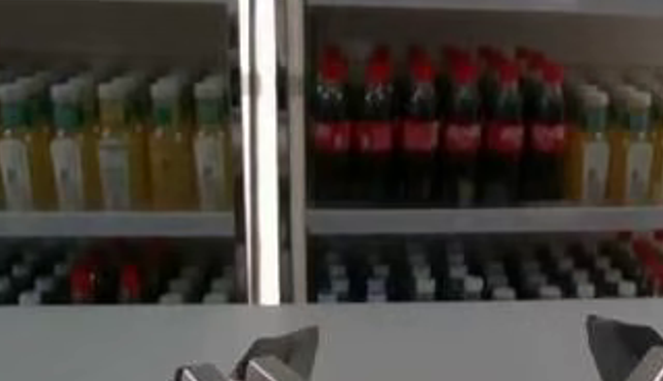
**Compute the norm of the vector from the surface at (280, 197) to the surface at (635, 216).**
57.9 centimetres

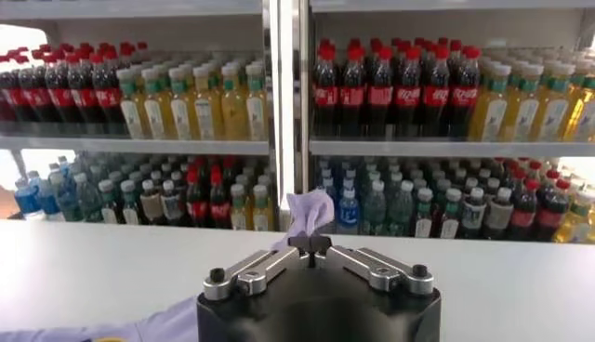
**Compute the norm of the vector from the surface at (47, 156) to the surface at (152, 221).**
60.2 centimetres

